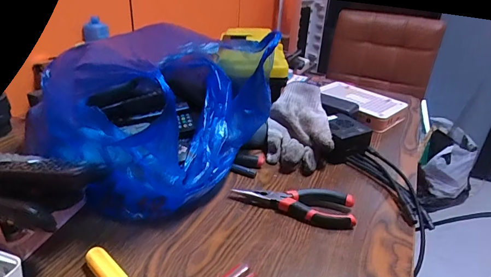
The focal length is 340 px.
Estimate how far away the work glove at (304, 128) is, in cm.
56.7
